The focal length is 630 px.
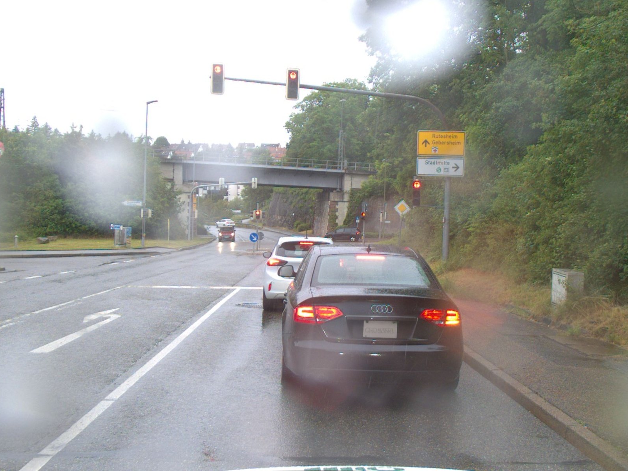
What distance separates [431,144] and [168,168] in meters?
58.8

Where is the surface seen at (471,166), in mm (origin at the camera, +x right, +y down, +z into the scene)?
(6174, -2558, 24663)

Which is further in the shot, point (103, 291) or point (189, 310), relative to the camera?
point (103, 291)

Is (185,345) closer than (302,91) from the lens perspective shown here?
Yes

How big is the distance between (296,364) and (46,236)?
189ft

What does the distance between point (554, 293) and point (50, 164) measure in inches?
2396

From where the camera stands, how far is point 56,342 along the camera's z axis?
8.65 metres

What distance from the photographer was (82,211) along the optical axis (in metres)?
59.7

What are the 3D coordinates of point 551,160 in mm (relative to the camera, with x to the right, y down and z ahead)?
(5127, -1538, 13594)

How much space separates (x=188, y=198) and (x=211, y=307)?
65560 millimetres

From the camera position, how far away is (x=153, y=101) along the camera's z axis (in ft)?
148

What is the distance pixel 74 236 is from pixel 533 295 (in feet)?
177

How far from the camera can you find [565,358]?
7.76m

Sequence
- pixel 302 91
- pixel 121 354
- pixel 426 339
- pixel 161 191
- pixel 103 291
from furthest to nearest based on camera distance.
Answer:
pixel 161 191 → pixel 302 91 → pixel 103 291 → pixel 121 354 → pixel 426 339

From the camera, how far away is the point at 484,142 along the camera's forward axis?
79.8 feet

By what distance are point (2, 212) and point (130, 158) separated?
43.5ft

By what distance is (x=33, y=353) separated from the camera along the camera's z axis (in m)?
7.95

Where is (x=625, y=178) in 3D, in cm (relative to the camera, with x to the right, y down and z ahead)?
(530, -92, 1070)

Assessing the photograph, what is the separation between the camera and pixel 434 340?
5571mm

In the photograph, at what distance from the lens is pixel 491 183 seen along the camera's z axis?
19.0m

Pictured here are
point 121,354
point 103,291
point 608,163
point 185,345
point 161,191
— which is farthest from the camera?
point 161,191

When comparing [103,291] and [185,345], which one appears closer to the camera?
[185,345]

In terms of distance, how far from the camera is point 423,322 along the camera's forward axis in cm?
555
